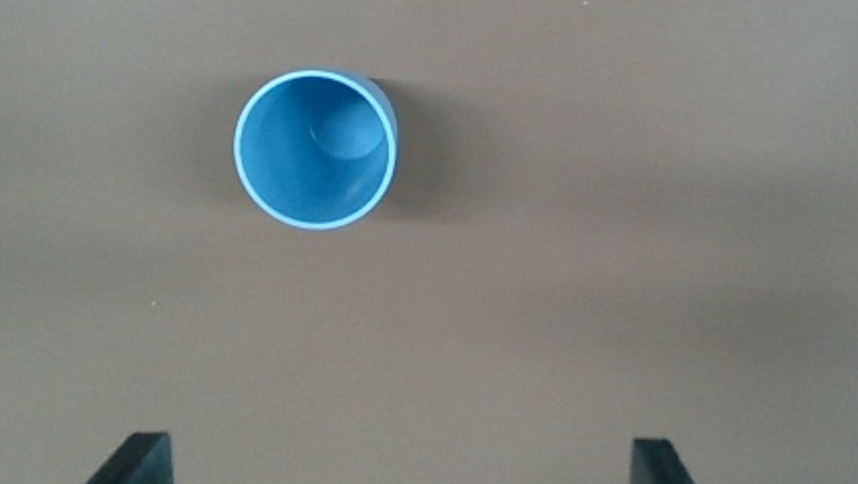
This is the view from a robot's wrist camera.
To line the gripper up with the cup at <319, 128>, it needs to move 7.3 centimetres to the left.
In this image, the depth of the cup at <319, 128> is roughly 48.2 centimetres.
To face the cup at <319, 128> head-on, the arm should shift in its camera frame up.
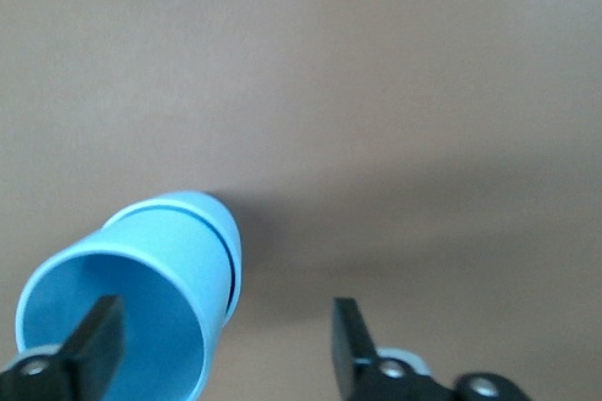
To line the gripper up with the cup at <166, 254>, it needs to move 2.7 centimetres to the left.
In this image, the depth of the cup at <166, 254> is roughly 18.8 centimetres.
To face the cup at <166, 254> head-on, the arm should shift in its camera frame up.
